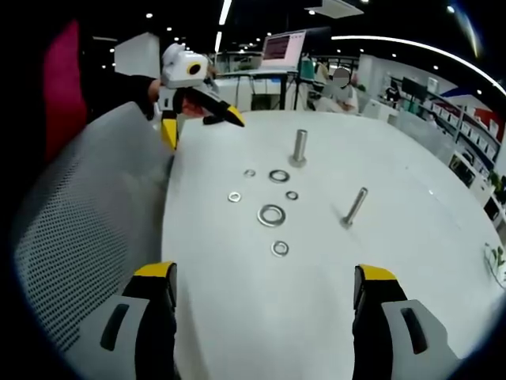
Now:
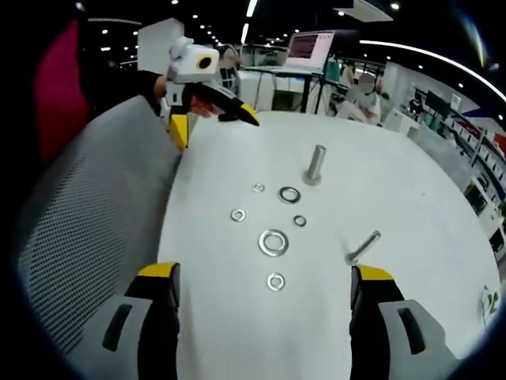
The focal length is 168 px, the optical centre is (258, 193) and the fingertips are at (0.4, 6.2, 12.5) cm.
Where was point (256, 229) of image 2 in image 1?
[253, 207]
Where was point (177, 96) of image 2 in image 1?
[168, 101]
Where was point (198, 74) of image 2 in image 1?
[188, 79]
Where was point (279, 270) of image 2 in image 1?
[280, 238]
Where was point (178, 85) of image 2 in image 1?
[170, 90]
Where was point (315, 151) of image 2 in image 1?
[298, 135]
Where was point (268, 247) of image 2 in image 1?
[266, 219]
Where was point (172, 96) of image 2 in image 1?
[164, 102]
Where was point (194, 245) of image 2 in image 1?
[195, 227]
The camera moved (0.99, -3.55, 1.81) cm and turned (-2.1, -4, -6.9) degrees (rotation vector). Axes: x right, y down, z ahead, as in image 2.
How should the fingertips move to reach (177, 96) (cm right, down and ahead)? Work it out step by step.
Match in image 1: (168, 101)
Lens distortion: too large to triangulate
Depth by eye ≈ 20.0 cm
Right of the camera ≈ -12.3 cm
Down from the camera ≈ -14.6 cm
From the fingertips = (right, down, depth) − fingertips = (-12.3, -14.6, 20.0) − (0.4, 6.2, 12.5) = (-12.7, -20.8, 7.5) cm
If I closed now, would that point be between the fingertips? no
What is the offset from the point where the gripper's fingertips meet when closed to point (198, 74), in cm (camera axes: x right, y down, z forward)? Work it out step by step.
Match in image 1: (188, 79)
Lens distortion: too large to triangulate
Depth by eye ≈ 19.1 cm
Right of the camera ≈ -9.0 cm
Down from the camera ≈ -17.8 cm
From the fingertips = (right, down, depth) − fingertips = (-9.0, -17.8, 19.1) − (0.4, 6.2, 12.5) = (-9.4, -24.0, 6.6) cm
If I closed now, would that point be between the fingertips? no
